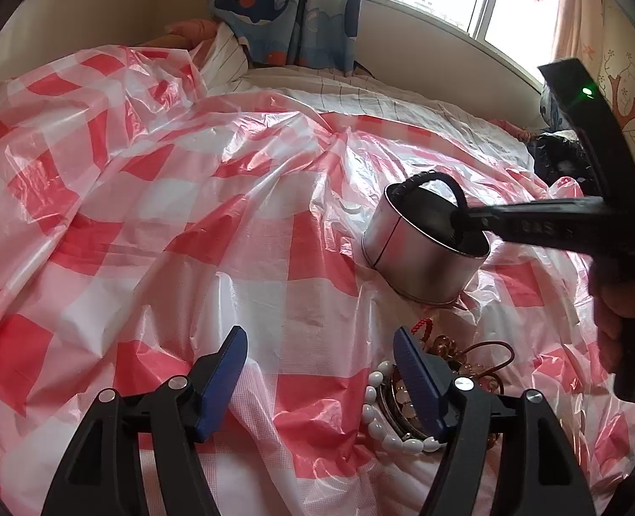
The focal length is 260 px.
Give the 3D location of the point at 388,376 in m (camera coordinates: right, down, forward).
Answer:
(0.038, 0.063, 0.127)

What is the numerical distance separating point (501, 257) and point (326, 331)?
0.748 feet

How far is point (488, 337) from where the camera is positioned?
16.9 cm

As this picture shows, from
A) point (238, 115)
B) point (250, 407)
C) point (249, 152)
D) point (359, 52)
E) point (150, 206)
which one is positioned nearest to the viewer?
point (250, 407)

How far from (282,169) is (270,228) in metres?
0.069

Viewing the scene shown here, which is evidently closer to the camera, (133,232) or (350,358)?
(350,358)

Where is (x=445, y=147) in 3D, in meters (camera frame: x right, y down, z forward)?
(0.278, -0.242, 0.492)

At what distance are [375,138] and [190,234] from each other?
0.411m

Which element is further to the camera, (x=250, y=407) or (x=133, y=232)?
(x=133, y=232)

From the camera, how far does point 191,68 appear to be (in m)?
0.370

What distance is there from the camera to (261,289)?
149 millimetres

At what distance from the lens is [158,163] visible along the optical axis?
215mm

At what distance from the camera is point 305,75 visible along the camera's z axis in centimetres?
67.3

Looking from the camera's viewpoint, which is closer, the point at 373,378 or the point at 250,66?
the point at 373,378

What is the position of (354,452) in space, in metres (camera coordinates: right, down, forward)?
(0.017, 0.088, 0.096)

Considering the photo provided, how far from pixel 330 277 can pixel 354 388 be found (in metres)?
0.070

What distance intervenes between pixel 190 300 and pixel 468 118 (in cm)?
108.9

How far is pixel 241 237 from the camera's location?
161 millimetres

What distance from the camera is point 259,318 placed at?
0.138m

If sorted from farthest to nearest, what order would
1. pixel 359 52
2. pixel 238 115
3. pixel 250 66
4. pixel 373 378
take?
1. pixel 359 52
2. pixel 250 66
3. pixel 238 115
4. pixel 373 378

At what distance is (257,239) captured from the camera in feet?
0.547

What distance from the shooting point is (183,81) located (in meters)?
0.368

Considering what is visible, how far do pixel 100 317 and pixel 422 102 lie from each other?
1.028m
